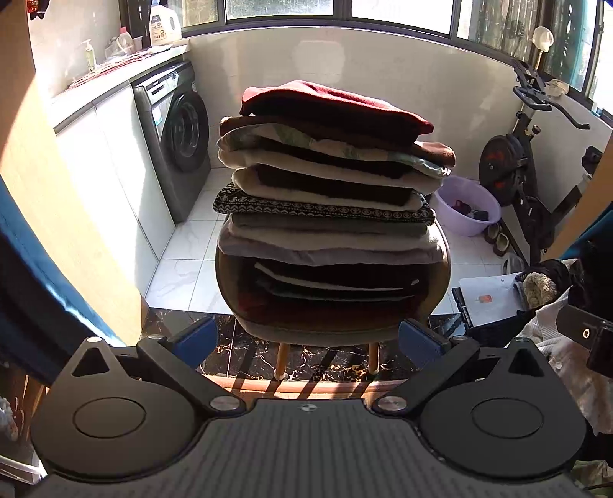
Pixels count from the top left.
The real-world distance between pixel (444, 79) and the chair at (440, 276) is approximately 149.1 centimetres.
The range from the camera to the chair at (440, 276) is 59.0 centimetres.
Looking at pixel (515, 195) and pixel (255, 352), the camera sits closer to pixel (255, 352).
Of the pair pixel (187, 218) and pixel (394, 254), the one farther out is pixel (187, 218).
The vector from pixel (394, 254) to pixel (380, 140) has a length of 23.3 centimetres.
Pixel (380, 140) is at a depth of 50.6 centimetres.
